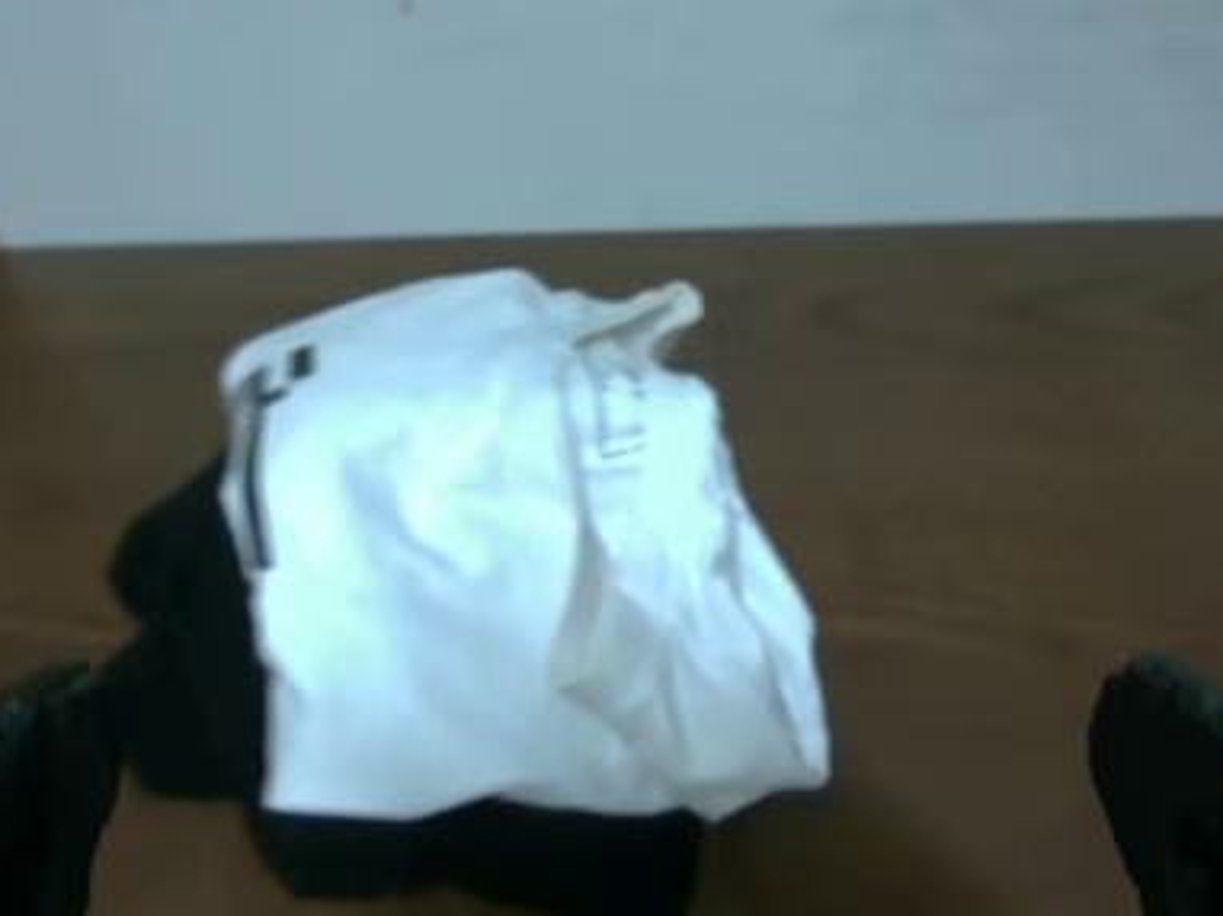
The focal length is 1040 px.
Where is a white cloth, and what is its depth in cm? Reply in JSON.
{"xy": [533, 626], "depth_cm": 31.7}
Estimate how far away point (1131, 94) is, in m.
0.639
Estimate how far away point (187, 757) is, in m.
0.401
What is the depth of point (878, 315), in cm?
62.1
